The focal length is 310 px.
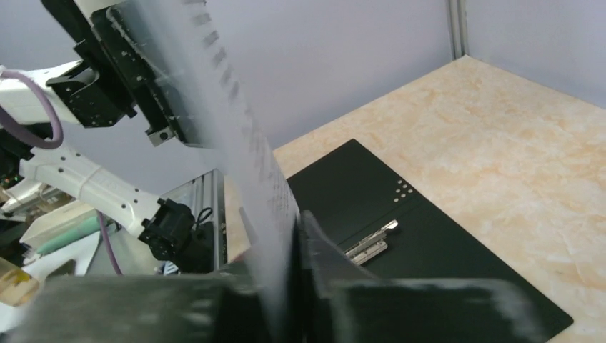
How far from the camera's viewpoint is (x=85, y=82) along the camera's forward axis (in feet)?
0.987

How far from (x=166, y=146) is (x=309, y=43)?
439 mm

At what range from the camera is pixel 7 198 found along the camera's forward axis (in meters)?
1.165

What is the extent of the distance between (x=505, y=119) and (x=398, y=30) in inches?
13.62

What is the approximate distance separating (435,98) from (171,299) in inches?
30.09

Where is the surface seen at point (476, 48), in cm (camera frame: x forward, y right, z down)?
(75.7, 42.8, -31.0)

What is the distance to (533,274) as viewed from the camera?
373 millimetres

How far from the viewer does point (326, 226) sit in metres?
0.559

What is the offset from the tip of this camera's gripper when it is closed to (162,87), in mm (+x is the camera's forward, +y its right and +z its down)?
(75, -99, -83)

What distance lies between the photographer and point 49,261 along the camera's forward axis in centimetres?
84.5

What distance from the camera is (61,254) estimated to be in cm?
85.0

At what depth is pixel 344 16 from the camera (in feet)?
2.338

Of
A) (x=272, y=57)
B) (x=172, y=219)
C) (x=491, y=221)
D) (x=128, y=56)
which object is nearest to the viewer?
(x=128, y=56)

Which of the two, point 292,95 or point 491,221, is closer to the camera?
point 491,221

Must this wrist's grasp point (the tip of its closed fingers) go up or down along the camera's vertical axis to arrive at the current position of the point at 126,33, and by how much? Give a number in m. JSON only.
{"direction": "up", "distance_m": 0.113}

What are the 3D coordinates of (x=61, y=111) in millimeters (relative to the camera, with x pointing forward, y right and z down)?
(342, -271, -70)

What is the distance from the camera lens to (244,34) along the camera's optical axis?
2.242 ft

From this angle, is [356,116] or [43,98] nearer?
[43,98]

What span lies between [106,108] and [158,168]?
54.5 centimetres

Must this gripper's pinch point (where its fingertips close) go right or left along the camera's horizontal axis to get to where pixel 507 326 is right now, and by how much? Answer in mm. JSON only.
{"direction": "right", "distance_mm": 25}

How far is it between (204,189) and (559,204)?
0.725 metres

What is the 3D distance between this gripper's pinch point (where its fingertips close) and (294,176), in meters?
0.550

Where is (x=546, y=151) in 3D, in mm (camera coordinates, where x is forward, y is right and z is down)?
(490, 390, -35)

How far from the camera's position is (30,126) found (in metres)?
0.417

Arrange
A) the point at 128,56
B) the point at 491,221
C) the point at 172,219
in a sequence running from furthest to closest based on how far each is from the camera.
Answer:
the point at 172,219
the point at 491,221
the point at 128,56

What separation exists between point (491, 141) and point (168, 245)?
59.4 centimetres
